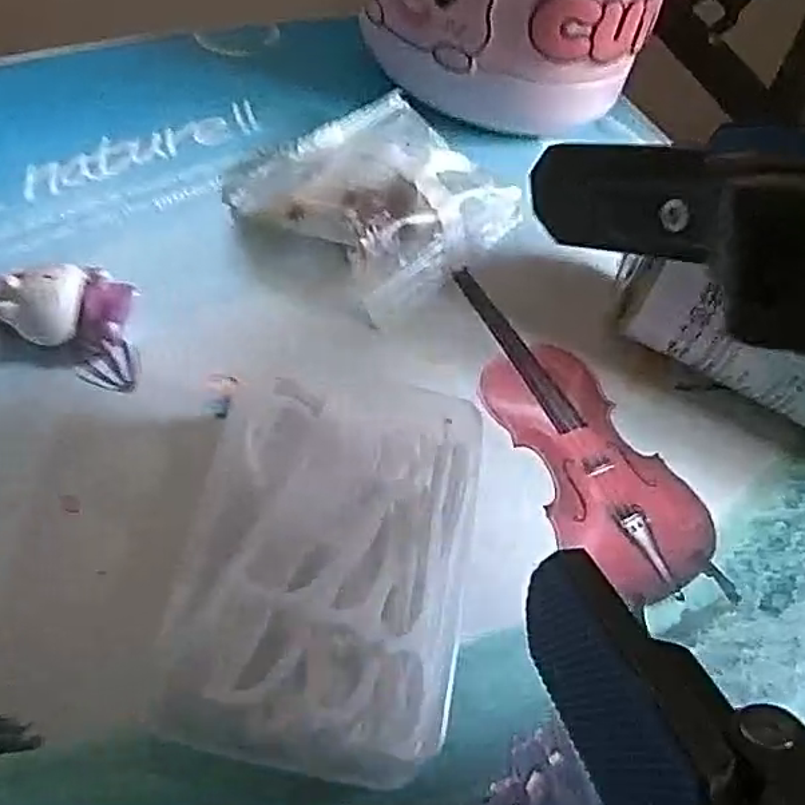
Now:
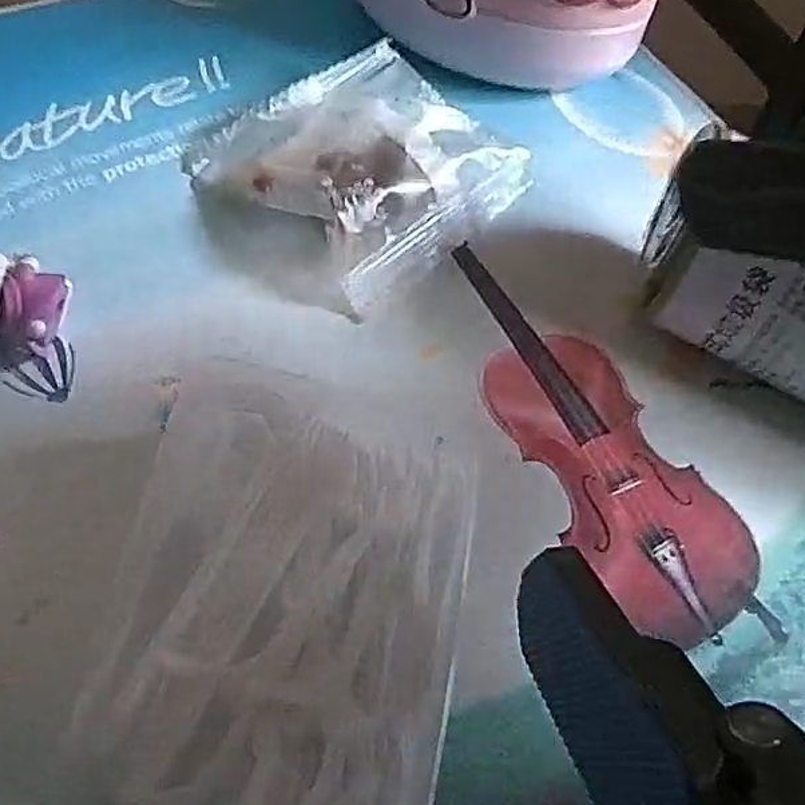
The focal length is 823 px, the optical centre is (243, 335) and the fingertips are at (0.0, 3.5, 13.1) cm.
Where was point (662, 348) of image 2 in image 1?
[634, 356]
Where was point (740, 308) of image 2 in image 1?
[698, 318]
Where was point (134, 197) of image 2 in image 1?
[183, 222]
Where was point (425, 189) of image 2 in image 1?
[433, 221]
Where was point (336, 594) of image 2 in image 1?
[367, 545]
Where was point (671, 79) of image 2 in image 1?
[647, 124]
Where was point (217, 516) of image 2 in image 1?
[267, 484]
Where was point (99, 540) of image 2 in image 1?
[168, 504]
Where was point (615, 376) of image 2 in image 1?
[591, 378]
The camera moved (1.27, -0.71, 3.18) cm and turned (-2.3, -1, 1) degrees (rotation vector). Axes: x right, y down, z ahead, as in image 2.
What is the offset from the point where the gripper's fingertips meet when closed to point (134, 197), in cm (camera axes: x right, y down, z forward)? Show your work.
Same point in image 1: (183, 222)
Lens distortion: small
Without the rotation = (183, 222) rotated by (2.3, 1, -1) degrees = (195, 189)
Parallax in x = 195 − 134 = 61 px
Pixels from centre = 195 − 243 = -48 px
Depth = (focal length × move right − pixels from centre × move ahead) ÷ parallax = (823 × 1.27 − (-48) × 3.18) ÷ 61 = (1045.21 − (-152.64)) ÷ 61 = 1197.85 ÷ 61 = 19.6 cm
Right of the camera = (x − centre x) × depth ÷ focal length = (134 − 243) × 19.6 ÷ 823 = -2.6 cm
Down from the camera = (y − centre y) × depth ÷ focal length = (197 − 335) × 19.6 ÷ 823 = -3.3 cm
From the fingertips = (right, down, depth) − fingertips = (-2.6, -3.3, 19.6) − (0.0, 3.5, 13.1) = (-2.6, -6.8, 6.5) cm
Between the fingers? no
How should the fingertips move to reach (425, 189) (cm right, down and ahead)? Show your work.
Same point in image 1: (433, 221)
Lens distortion: small
Without the rotation = (433, 221) rotated by (2.3, 1, -1) degrees = (447, 183)
Parallax in x = 447 − 425 = 22 px
Pixels from centre = 447 − 243 = 204 px
Depth = (focal length × move right − pixels from centre × move ahead) ÷ parallax = (823 × 1.27 − 204 × 3.18) ÷ 22 = (1045.21 − 648.72) ÷ 22 = 396.49 ÷ 22 = 18.0 cm
Right of the camera ≈ 4.2 cm
Down from the camera ≈ -3.3 cm
From the fingertips = (right, down, depth) − fingertips = (4.2, -3.3, 18.0) − (0.0, 3.5, 13.1) = (4.2, -6.8, 4.9) cm
Between the fingers? no
